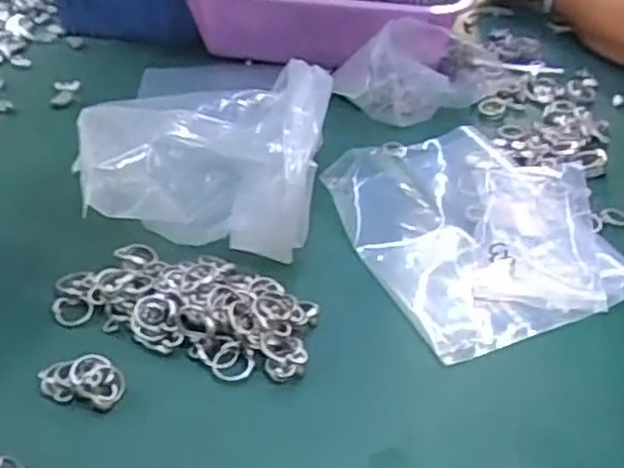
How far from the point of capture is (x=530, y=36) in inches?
28.45

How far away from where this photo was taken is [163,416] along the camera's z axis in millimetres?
377

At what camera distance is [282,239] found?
472mm

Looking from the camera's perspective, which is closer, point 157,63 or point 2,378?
point 2,378

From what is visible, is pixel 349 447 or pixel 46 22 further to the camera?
pixel 46 22

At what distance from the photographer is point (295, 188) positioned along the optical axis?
0.43 meters

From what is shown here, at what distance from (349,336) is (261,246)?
0.306ft

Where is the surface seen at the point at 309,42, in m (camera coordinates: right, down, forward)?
(-0.003, -0.191, 0.707)

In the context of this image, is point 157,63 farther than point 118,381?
Yes

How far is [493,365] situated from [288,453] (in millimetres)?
130

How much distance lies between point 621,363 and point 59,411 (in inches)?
12.24

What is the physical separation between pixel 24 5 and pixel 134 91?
255 mm

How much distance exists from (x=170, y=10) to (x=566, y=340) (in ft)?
1.82

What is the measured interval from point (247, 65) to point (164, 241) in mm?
325

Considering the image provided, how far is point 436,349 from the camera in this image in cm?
41.4

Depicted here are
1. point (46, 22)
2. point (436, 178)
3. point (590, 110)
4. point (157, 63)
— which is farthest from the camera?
point (46, 22)

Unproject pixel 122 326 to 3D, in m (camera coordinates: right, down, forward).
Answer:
(-0.114, 0.056, 0.431)

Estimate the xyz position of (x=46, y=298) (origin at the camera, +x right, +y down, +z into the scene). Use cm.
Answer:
(-16.9, 4.1, 45.7)

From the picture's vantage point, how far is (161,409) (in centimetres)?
38.1

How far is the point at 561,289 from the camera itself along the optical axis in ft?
1.45

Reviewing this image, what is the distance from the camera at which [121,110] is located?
472 mm

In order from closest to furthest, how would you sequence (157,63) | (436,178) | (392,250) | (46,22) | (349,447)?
(349,447) → (392,250) → (436,178) → (157,63) → (46,22)

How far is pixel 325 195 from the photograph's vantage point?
532 mm
